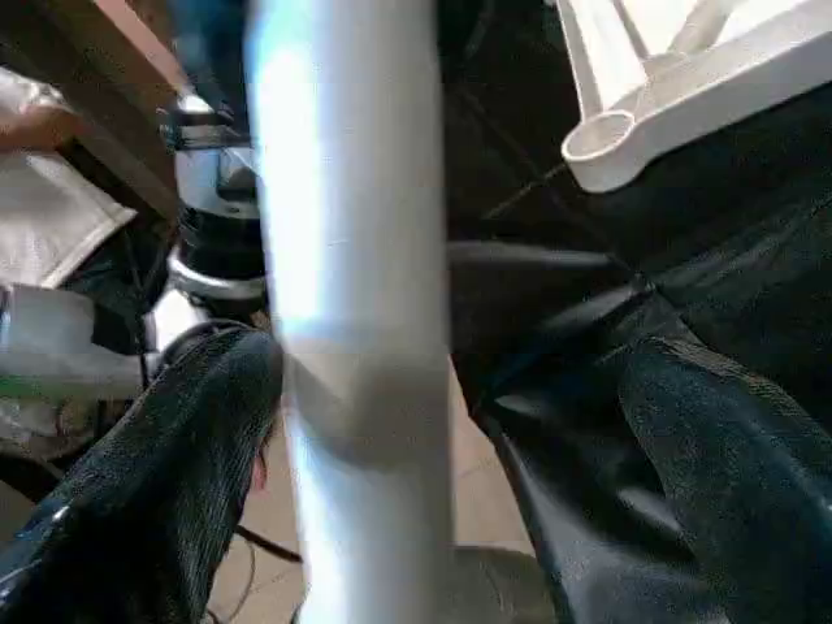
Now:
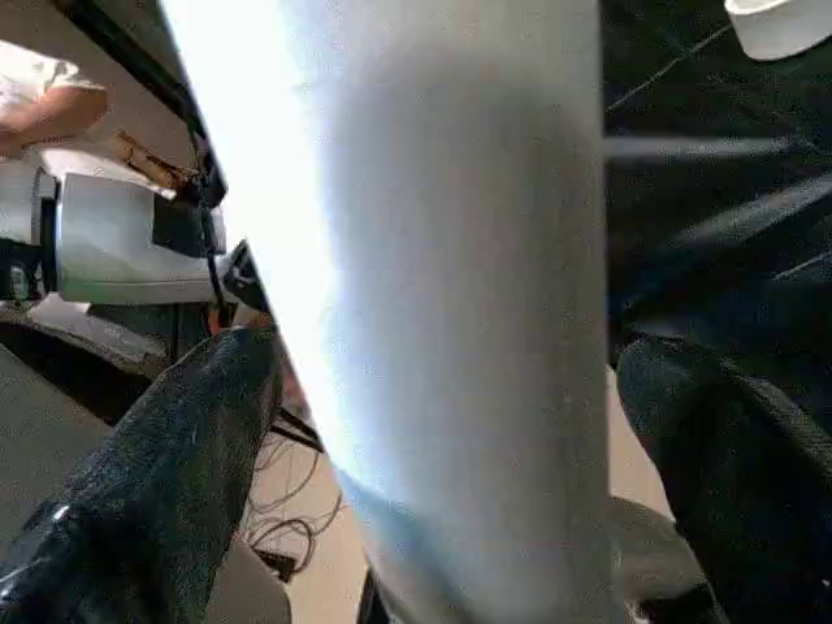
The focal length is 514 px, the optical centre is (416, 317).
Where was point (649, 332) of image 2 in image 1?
[510, 405]
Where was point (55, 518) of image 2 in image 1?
on the gripper
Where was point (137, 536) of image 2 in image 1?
on the gripper
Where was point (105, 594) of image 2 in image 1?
on the gripper
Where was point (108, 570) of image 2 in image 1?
on the gripper
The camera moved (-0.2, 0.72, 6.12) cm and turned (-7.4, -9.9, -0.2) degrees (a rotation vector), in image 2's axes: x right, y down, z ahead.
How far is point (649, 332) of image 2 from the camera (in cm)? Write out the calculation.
In image 1: (510, 405)
Lens distortion: small
Without the rotation = (510, 405) rotated by (7.4, 9.9, 0.2) degrees = (604, 341)
Parallax in x = 604 - 649 = -45 px
Pixels from centre = 604 - 416 = 188 px
Depth = (focal length · move right - pixels from centre · move ahead) / parallax = (514 · (-0.2) - 188 · 6.12) / (-45) = (-102.8 - 1150.56) / (-45) = -1253.36 / (-45) = 27.9 cm
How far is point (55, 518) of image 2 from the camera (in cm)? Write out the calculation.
In image 1: it moves with the camera, so can't triangulate
Depth ≈ 5.1 cm
